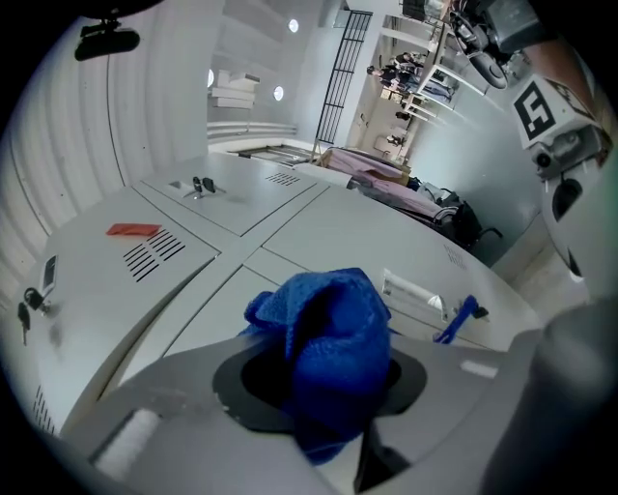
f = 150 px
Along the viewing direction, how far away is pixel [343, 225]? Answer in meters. 0.221 m
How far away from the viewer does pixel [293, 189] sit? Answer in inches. 10.9 in
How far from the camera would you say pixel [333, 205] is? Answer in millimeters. 264 mm
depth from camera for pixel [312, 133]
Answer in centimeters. 343.7 cm
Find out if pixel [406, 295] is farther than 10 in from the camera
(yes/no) No
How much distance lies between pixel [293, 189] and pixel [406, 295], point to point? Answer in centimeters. 26.0 cm
